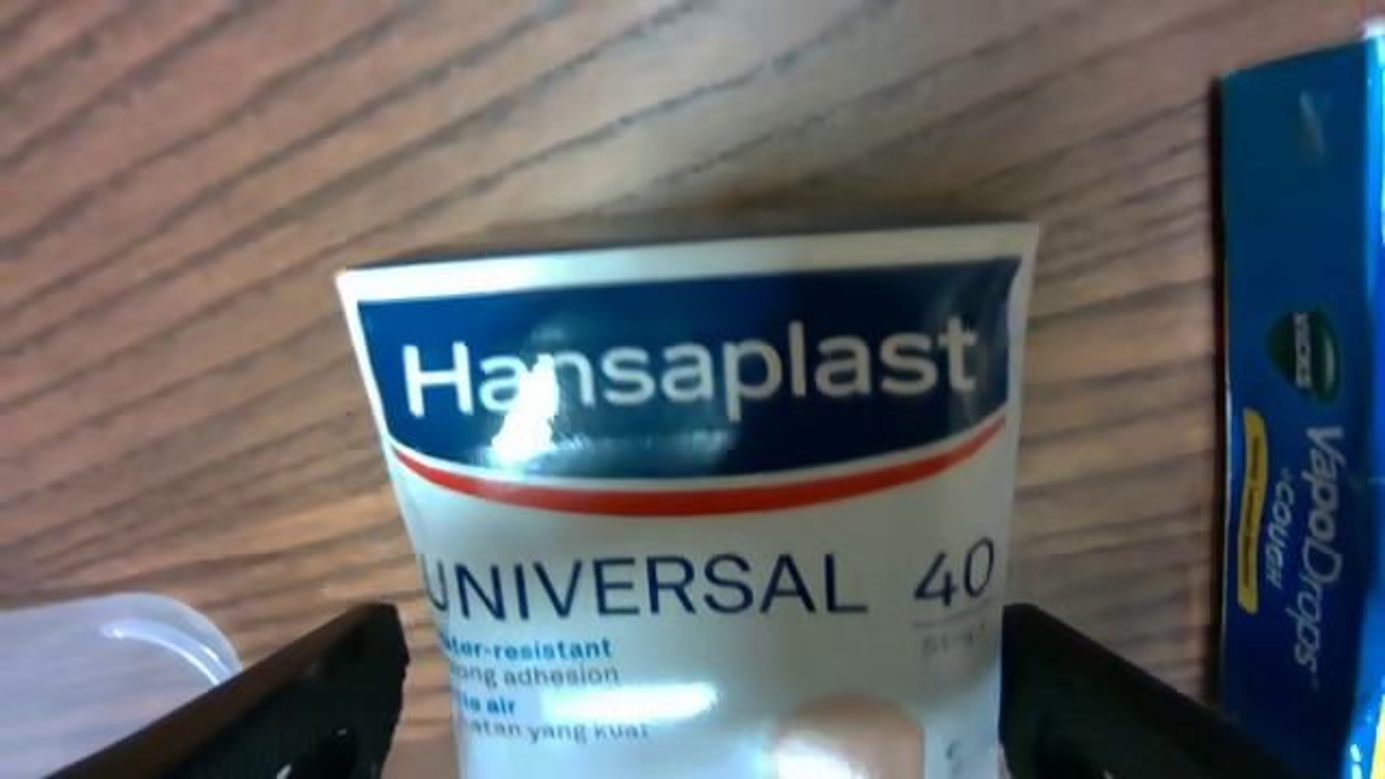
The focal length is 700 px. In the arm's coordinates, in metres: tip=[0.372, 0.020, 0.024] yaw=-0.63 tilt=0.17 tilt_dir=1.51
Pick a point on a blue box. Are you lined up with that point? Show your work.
Blue box: at (1301, 104)
Spot straight below the gripper: (684, 644)
Error right in the image ≈ 0.070 m
Error up in the image ≈ 0.068 m
Image right, in the arm's axes = (cos(yaw), sin(yaw)) = (cos(-0.63), sin(-0.63)) = (0.808, -0.589)
Image up, in the arm's axes = (-sin(yaw), cos(yaw)) = (0.589, 0.808)
Move = error right × image right + error up × image up = 0.070 × (0.808, -0.589) + 0.068 × (0.589, 0.808) = (0.097, 0.014) m
Goal = tip + move = (0.372, 0.020) + (0.097, 0.014) = (0.469, 0.034) m
Distance to move = √(0.097² + 0.014²) = 0.098 m
Lined up (within 0.02 m)? 0.098 ≥ 0.02, so no
